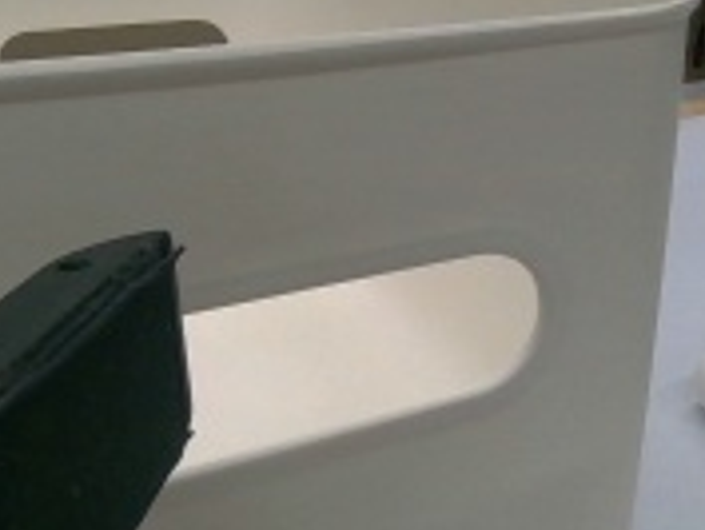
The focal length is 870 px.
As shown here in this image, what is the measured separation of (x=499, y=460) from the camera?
6.38 inches

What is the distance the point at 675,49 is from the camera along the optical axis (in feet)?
0.475

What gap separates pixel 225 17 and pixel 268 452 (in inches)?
9.98

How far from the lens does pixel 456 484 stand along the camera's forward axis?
160 mm

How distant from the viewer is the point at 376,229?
132 mm

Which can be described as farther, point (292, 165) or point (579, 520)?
point (579, 520)

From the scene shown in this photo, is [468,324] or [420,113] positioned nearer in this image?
[420,113]

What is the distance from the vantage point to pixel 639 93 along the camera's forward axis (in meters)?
0.142

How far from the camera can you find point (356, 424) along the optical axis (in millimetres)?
147

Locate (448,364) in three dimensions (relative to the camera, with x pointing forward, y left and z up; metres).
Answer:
(0.297, -0.033, -0.034)

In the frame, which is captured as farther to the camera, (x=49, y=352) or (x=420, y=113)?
(x=420, y=113)

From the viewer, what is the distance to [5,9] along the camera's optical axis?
0.333 meters

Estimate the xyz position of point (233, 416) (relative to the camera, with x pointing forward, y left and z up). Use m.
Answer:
(0.288, 0.036, -0.048)

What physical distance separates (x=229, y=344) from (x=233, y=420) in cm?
4.8

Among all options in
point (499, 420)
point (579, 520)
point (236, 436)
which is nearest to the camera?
point (499, 420)

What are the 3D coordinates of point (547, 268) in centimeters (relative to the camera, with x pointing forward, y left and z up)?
(14.8, -3.4, -0.1)

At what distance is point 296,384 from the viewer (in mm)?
300

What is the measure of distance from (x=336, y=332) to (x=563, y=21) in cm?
21.2

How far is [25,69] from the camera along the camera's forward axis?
4.25 inches

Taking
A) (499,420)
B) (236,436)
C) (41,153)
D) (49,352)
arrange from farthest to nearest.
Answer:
(236,436), (499,420), (41,153), (49,352)

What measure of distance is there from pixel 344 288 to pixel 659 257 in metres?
0.207

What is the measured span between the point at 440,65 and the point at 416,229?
0.026 metres

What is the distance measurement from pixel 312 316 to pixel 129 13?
13.6 centimetres
